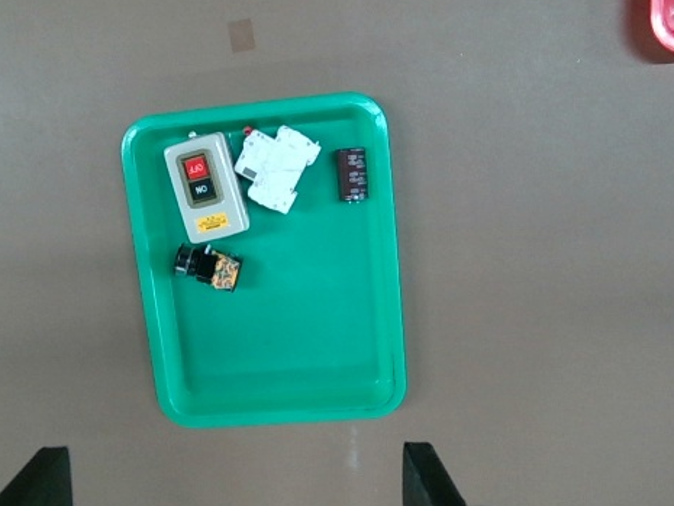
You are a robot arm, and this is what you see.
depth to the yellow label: 54.2 centimeters.
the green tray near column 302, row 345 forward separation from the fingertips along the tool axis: 43.7 centimeters.
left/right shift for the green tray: Right by 3.8 centimeters.
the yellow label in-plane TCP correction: Left by 4.6 centimeters, up by 5.0 centimeters.
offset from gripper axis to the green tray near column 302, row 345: Right by 3.8 centimeters, down by 8.8 centimeters.
